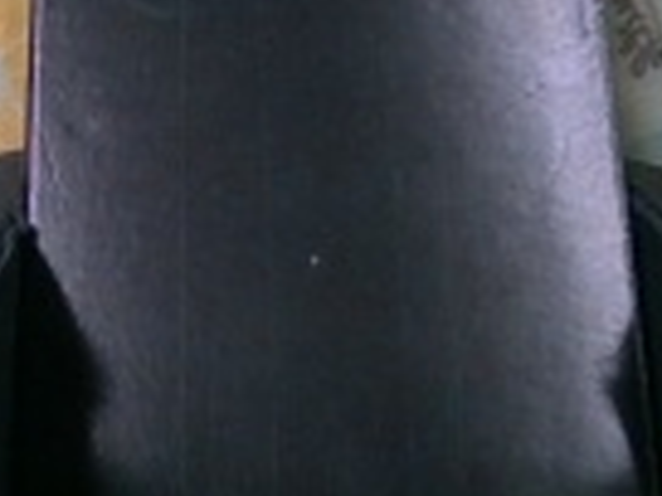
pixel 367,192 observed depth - 8.8 centimetres
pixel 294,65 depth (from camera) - 8.9 centimetres
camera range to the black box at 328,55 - 9.0 centimetres
